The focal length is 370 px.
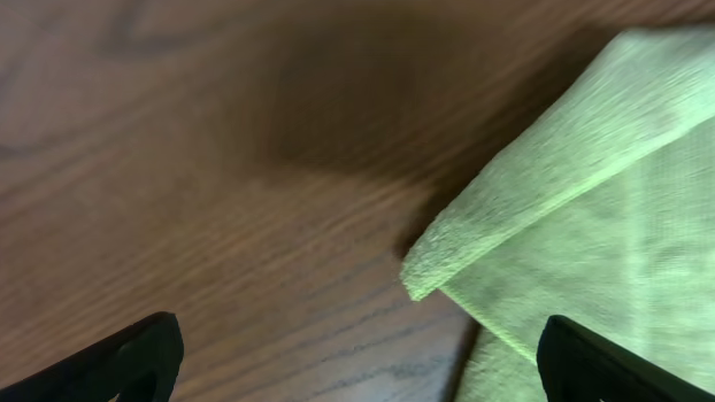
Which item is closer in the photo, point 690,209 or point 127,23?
point 690,209

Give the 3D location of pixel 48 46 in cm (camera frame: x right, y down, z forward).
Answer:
(-18.8, -9.4, 22.5)

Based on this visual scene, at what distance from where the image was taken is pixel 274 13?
20.6cm

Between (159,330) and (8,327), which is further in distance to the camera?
(8,327)

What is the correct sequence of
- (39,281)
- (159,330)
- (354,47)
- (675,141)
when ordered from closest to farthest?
1. (159,330)
2. (675,141)
3. (354,47)
4. (39,281)

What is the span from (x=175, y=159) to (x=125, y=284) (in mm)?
78

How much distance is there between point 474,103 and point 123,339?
0.576 feet

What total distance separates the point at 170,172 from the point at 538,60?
207 millimetres

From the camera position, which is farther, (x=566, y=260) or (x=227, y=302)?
(x=227, y=302)

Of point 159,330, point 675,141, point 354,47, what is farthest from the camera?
point 354,47

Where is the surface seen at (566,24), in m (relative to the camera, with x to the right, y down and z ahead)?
(0.104, -0.088, 0.186)

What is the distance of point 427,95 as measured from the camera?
0.194m

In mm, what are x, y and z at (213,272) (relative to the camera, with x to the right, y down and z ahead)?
(-80, 40, 207)

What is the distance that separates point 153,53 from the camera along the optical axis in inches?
8.48

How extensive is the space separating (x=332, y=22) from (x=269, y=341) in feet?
0.579

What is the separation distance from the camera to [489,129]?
0.621ft

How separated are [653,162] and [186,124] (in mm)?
234

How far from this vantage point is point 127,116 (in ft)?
0.710

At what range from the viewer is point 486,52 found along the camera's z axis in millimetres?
190

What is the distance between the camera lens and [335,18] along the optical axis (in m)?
0.202

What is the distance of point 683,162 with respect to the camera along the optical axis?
0.160 meters

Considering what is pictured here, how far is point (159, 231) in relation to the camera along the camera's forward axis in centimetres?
21.2

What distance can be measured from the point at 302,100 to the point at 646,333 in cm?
20.4
